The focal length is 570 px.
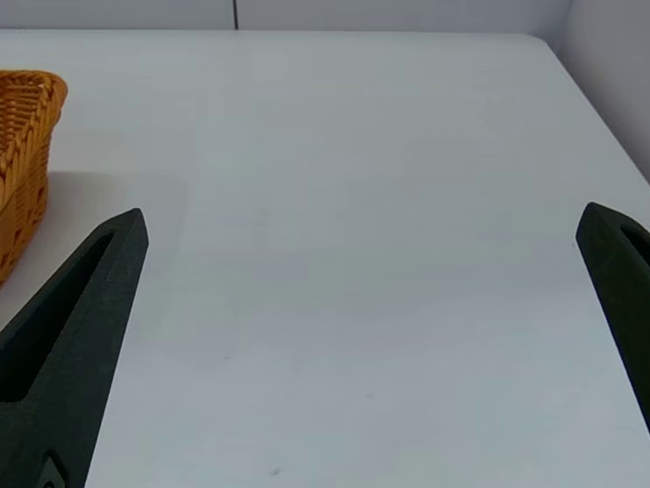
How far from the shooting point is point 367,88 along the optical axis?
1.890 feet

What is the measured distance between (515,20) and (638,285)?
2.191ft

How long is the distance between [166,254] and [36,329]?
1.006 feet

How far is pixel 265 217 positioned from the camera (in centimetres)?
42.0

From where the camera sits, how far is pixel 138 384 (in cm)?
30.9

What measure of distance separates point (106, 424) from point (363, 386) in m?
0.138

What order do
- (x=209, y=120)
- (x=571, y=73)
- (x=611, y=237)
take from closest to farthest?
(x=611, y=237)
(x=209, y=120)
(x=571, y=73)

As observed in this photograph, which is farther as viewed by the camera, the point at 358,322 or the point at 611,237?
the point at 358,322

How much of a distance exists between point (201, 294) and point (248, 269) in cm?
3.7

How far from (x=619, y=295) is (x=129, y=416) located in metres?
0.258

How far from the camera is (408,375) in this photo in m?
0.319

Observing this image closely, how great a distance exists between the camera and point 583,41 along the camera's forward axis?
0.642 metres

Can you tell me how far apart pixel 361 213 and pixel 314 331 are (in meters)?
0.118

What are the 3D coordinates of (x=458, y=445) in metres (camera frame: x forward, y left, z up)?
(0.287, -0.067, -0.102)

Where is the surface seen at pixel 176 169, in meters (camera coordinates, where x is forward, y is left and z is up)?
(0.464, 0.123, 0.061)

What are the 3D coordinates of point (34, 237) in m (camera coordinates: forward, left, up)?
(0.398, 0.208, 0.005)

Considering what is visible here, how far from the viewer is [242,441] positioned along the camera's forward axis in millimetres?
286

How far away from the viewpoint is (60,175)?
45.5cm

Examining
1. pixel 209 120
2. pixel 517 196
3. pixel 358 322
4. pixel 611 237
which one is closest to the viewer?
pixel 611 237

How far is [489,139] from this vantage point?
20.00 inches

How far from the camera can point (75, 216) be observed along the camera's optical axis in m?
0.417

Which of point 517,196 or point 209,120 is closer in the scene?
point 517,196

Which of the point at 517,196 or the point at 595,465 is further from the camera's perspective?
the point at 517,196
